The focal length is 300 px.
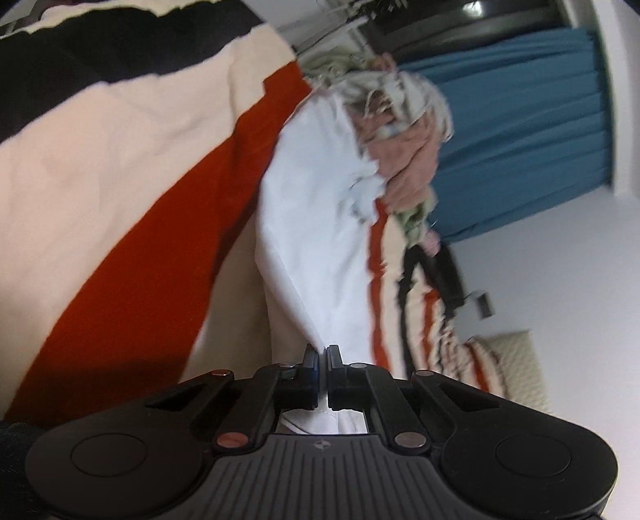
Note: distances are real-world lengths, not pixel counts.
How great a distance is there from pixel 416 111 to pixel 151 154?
1.267 meters

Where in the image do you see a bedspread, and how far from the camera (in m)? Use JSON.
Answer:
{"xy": [116, 167], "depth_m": 0.168}

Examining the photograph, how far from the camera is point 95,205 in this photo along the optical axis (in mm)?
148

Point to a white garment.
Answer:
(320, 223)

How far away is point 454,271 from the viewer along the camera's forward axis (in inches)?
79.35

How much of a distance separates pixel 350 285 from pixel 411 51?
1.753 metres

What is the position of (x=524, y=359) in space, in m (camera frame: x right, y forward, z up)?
(1.169, 1.380, -0.549)

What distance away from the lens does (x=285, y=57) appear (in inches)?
21.36

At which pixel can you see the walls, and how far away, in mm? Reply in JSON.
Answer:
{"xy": [564, 260], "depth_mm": 1627}

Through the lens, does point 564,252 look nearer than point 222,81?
No

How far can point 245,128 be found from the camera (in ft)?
1.109

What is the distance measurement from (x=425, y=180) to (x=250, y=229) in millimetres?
1296

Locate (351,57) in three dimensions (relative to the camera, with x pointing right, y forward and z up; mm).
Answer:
(147, 1225, 982)

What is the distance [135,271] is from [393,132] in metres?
1.273

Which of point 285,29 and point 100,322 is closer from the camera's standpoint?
point 100,322

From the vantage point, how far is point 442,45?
140.2cm

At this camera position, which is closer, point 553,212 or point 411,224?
point 411,224

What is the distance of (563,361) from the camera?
128.0 centimetres

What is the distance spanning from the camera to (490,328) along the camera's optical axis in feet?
5.636

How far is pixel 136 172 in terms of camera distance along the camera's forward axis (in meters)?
0.186
